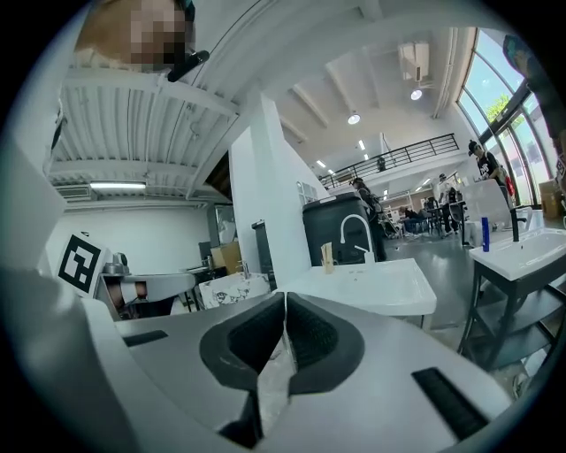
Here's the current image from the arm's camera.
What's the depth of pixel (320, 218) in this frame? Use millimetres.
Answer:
It's about 1093 millimetres away.
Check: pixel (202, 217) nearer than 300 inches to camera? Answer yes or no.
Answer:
yes
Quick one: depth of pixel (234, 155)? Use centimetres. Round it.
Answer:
Depth: 182 centimetres.
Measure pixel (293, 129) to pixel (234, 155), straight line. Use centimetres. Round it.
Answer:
Roughly 485 centimetres.
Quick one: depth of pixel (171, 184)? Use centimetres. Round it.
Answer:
It's roughly 264 centimetres from the lens.
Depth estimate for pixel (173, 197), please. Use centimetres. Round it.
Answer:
That's 307 centimetres.
